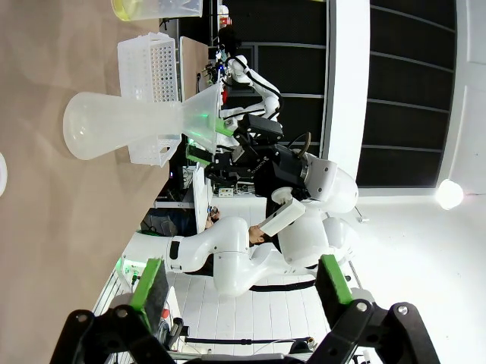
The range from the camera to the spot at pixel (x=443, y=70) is 3.9 m.
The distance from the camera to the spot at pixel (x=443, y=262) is 3.3 m.
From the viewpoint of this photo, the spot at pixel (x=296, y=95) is 4.2 m away.
